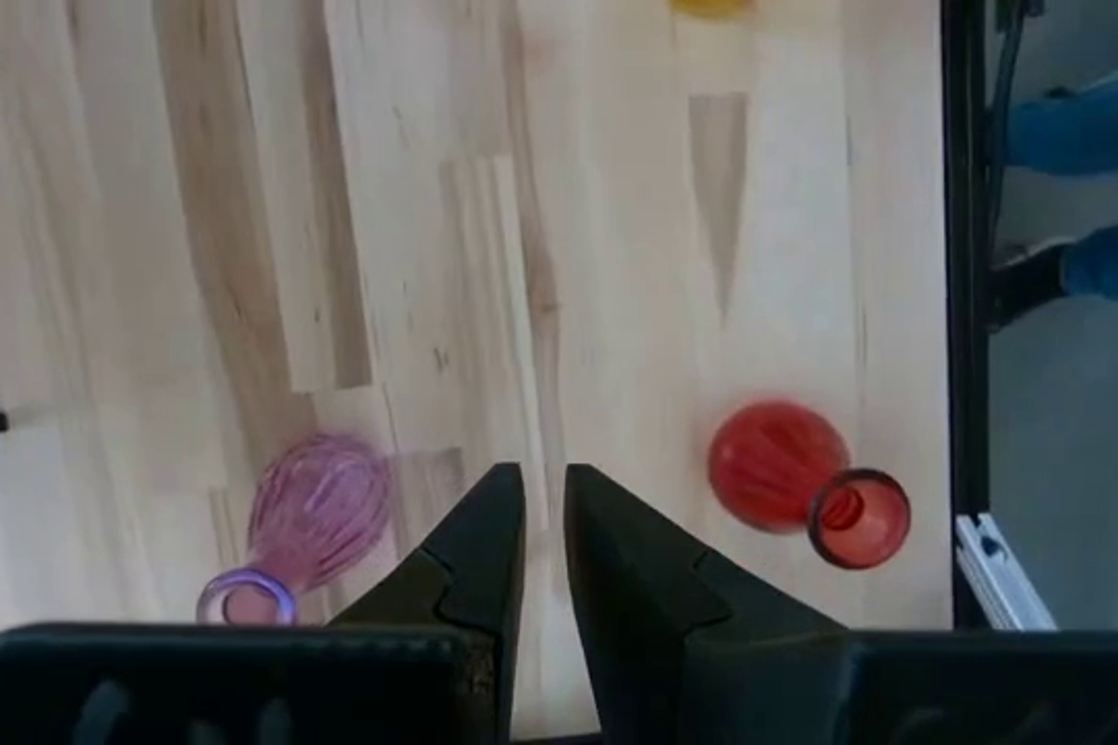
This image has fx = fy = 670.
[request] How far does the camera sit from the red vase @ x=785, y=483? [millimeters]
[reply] The camera is 333 millimeters from the red vase @ x=785, y=483.
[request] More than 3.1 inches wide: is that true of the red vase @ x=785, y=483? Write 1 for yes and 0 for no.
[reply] 0
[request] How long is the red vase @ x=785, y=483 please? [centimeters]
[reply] Estimated 9.9 centimeters.
